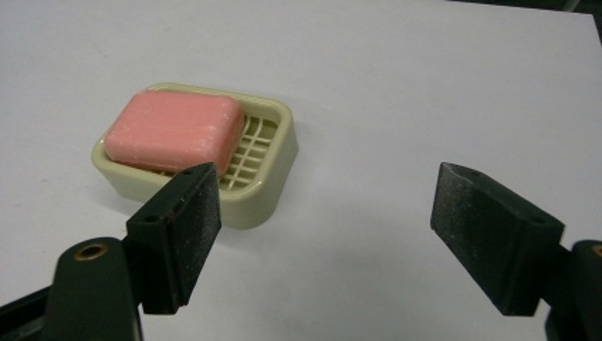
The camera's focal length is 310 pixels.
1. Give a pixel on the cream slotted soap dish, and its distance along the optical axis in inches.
[274, 164], 7.4in
